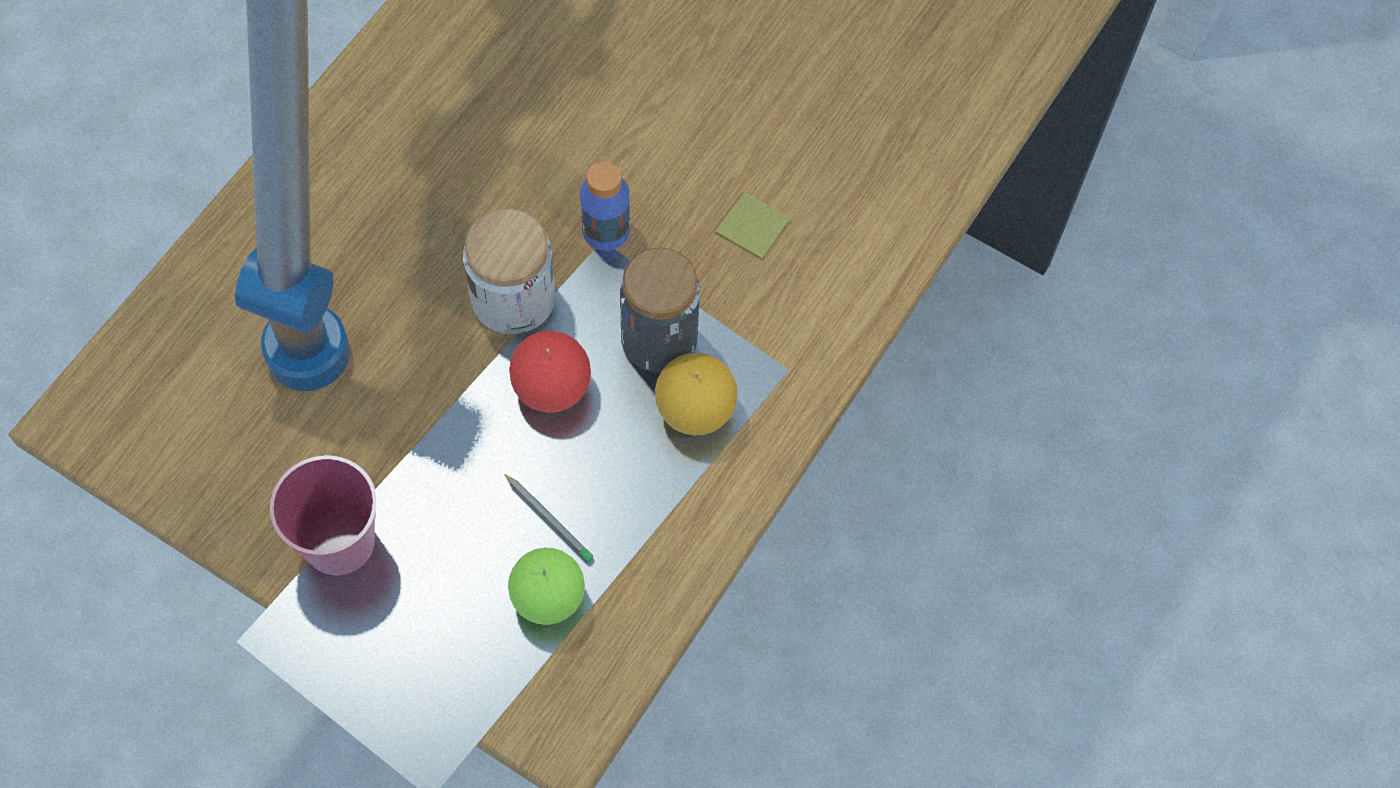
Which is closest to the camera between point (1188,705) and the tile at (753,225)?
the tile at (753,225)

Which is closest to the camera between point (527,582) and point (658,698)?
point (527,582)

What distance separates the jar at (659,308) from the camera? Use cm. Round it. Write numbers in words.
one hundred sixty centimetres

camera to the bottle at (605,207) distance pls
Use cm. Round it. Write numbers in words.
one hundred sixty-nine centimetres

